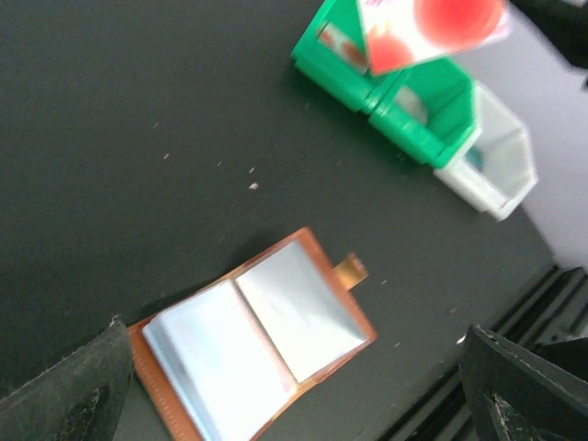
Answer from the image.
If this image were rotated 180 degrees, which side of the gripper would the red-marked card at pixel (407, 32) be on, left or right?
A. right B. left
Answer:
B.
Would the red-marked card at pixel (407, 32) survive a crop that discards the right half of the image?
A. no B. yes
Answer:
A.
Is the red blot at pixel (456, 25) neither right of the centre nor in the exact middle of the photo?
A. yes B. no
Answer:
B.
